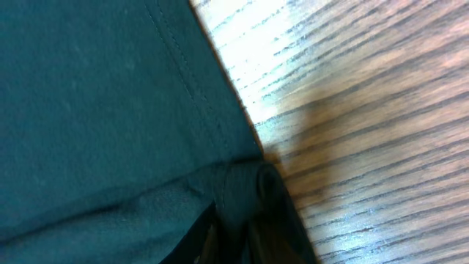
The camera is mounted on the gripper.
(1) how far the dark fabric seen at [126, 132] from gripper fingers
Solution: 66 millimeters.
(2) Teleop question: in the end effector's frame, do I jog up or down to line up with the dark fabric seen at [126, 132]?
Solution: Up.
